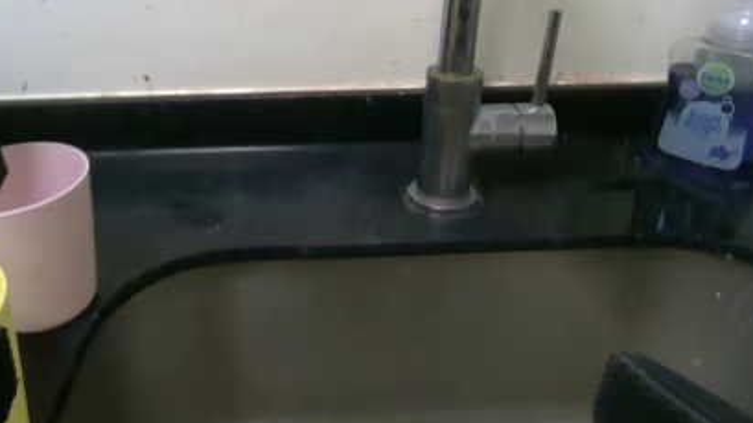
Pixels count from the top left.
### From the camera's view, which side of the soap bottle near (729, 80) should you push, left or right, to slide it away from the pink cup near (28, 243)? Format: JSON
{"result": "left"}

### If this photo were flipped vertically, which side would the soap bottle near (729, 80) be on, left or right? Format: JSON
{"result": "right"}

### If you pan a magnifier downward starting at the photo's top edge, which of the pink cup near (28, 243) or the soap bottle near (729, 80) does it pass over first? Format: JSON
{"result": "the soap bottle"}

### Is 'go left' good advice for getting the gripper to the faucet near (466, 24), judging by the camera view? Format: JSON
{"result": "no"}

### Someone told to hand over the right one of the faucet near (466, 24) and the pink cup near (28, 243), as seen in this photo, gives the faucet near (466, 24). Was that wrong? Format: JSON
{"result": "no"}

